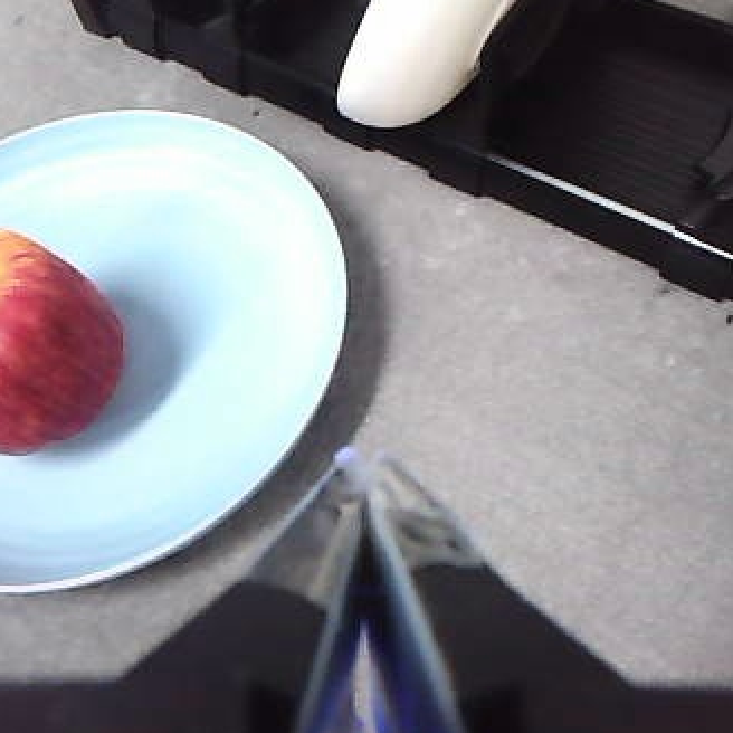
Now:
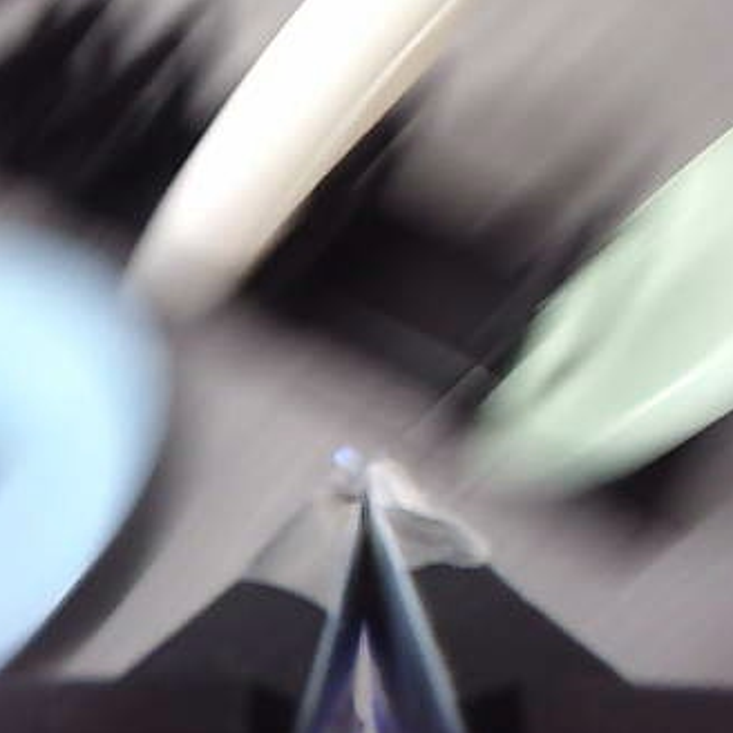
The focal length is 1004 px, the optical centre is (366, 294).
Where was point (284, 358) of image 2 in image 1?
[482, 209]
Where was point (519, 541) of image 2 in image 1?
out of view
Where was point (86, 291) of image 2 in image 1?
[264, 147]
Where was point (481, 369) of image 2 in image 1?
[716, 211]
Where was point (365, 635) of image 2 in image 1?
on the gripper
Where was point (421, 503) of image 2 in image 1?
[648, 365]
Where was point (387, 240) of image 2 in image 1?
[591, 67]
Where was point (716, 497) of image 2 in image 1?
out of view
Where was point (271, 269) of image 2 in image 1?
[466, 109]
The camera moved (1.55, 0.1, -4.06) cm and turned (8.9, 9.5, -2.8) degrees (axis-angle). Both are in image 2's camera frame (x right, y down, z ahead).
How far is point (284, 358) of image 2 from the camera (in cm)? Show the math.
In image 1: (482, 209)
Lens distortion: small
With the camera's turn undone = (482, 209) rotated by (-8.9, -9.5, 2.8) degrees = (315, 367)
Shift in x = 315 - 284 = 31 px
Pixels from centre = 315 - 366 = -51 px
Depth = (focal length · move right - pixels from centre · move ahead) / shift = (1004 · 1.55 - (-51) · (-4.06)) / 31 = (1556.2 - 207.06) / 31 = 1349.14 / 31 = 43.5 cm
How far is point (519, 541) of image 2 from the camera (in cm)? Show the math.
In image 1: out of view, so can't triangulate
Depth by eye ≈ 39.0 cm
